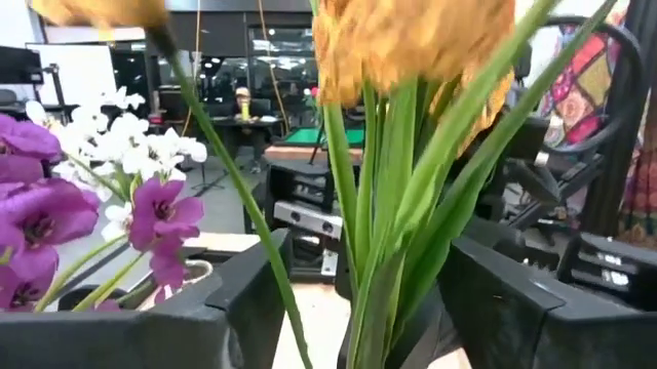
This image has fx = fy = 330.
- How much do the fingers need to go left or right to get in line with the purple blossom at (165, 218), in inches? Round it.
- Approximately 4in left.
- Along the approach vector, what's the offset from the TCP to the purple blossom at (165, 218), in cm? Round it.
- Still 6cm.
